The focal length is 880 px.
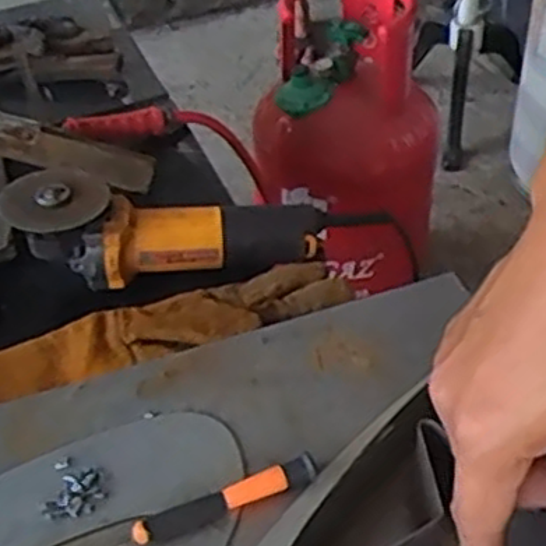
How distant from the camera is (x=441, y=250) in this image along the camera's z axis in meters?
1.721

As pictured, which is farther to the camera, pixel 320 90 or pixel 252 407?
pixel 320 90

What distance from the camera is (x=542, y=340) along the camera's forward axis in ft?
1.006

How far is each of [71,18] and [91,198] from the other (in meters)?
0.484

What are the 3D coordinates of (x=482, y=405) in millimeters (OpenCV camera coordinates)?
(74, 47, 309)

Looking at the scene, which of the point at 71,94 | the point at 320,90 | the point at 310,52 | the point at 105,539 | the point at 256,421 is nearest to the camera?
the point at 105,539

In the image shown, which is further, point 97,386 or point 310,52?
point 310,52

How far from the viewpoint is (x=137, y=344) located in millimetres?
732

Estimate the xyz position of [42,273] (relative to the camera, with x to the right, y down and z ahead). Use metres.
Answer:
(-0.218, 0.000, 0.833)

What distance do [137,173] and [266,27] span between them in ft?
5.462

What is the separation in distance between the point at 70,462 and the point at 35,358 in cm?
29.4

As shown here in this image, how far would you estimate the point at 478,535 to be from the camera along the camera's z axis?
1.098 ft

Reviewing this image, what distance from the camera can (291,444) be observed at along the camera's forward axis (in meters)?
0.476

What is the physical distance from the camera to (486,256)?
1.705 meters

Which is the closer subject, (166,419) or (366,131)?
(166,419)

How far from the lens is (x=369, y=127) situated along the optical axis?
4.172 ft

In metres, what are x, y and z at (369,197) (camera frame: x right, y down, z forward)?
(0.146, -0.114, 1.326)

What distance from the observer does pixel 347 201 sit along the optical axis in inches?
51.19

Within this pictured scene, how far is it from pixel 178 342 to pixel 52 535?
295 millimetres

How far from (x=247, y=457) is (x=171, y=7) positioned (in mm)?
2132

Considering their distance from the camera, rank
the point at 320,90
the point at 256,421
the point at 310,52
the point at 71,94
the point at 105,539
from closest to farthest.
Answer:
1. the point at 105,539
2. the point at 256,421
3. the point at 71,94
4. the point at 320,90
5. the point at 310,52

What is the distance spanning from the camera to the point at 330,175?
127.3 cm

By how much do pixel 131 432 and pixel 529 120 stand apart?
4.993ft
